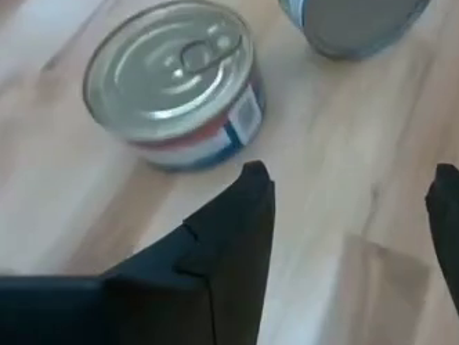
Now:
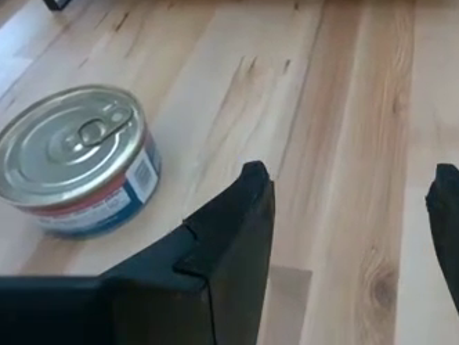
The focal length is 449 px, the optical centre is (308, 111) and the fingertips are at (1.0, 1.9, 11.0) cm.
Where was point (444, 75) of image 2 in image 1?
out of view
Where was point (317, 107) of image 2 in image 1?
[457, 56]
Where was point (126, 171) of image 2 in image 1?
[229, 110]
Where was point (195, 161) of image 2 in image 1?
[304, 106]
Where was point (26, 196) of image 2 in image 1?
[121, 123]
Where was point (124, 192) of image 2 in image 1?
[224, 133]
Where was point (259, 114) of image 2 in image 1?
[385, 57]
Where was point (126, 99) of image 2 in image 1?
[234, 21]
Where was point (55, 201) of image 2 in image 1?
[149, 136]
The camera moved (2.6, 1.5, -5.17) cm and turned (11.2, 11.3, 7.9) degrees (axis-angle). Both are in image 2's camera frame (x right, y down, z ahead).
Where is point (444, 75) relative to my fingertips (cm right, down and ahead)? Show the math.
Match in image 1: out of view, so can't triangulate
Depth by eye ≈ 33.9 cm
Right of the camera = (x - centre x) × depth / focal length = (444 - 308) × 33.9 / 449 = 10.3 cm
Down from the camera = (y - centre y) × depth / focal length = (75 - 111) × 33.9 / 449 = -2.7 cm
Offset = (right, down, depth) - fingertips = (10.3, -2.7, 33.9) - (1.0, 1.9, 11.0) = (9.3, -4.6, 22.9) cm
Between the fingers? no
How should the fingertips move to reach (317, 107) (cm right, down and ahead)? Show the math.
Match in image 1: (457, 56)
Lens distortion: small
Without the rotation = (457, 56) rotated by (-11.2, -11.3, -7.9) degrees = (360, 132)
Parallax in x = 360 - 317 = 43 px
Pixels from centre = 360 - 308 = 52 px
Depth = (focal length × move right - pixels from centre × move ahead) / parallax = (449 × 2.6 - 52 × (-5.17)) / 43 = (1167.4 - (-268.84)) / 43 = 1436.24 / 43 = 33.4 cm
Right of the camera = (x - centre x) × depth / focal length = (317 - 308) × 33.4 / 449 = 0.7 cm
Down from the camera = (y - centre y) × depth / focal length = (107 - 111) × 33.4 / 449 = -0.3 cm
Offset = (right, down, depth) - fingertips = (0.7, -0.3, 33.4) - (1.0, 1.9, 11.0) = (-0.3, -2.2, 22.4) cm
Between the fingers? no
